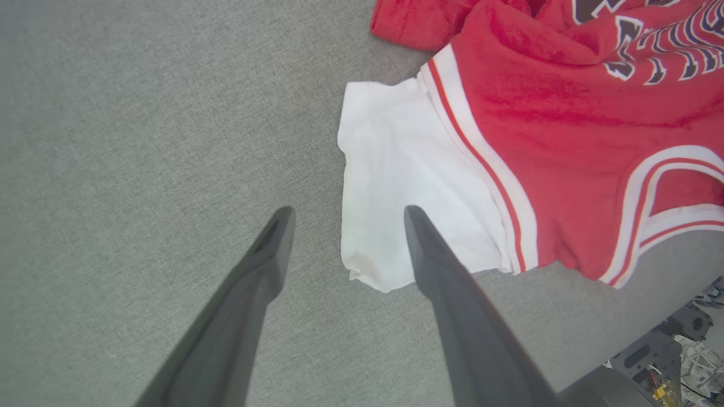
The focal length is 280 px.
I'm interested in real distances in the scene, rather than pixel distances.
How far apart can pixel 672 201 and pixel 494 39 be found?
0.584 ft

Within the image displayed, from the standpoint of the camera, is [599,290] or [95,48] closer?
[95,48]

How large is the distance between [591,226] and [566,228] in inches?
0.78

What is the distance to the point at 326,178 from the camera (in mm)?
181

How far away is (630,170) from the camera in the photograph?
18.5cm

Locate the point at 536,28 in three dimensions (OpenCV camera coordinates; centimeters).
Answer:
(10.7, -10.1, 16.5)

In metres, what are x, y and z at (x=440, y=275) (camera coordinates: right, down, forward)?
(0.022, 0.022, 0.076)

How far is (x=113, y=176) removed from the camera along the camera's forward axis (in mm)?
172

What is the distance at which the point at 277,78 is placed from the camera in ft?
0.583

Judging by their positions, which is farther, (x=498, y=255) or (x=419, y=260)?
(x=498, y=255)

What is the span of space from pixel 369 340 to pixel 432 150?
0.450ft

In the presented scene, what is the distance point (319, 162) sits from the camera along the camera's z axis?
0.180 meters

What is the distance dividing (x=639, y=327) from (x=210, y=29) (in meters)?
0.409

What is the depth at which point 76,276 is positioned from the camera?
0.566 ft

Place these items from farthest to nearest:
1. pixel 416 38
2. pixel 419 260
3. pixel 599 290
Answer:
pixel 599 290
pixel 416 38
pixel 419 260

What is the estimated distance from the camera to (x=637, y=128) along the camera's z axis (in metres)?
0.184

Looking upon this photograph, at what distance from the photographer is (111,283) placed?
6.84 inches

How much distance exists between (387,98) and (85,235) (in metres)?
0.216

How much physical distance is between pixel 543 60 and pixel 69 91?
30.7 cm

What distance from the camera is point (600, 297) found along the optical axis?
0.217 metres

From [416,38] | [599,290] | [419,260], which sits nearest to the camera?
[419,260]

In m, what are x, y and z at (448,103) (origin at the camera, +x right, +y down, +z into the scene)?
(0.056, -0.058, 0.179)

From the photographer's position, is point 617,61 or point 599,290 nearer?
point 617,61
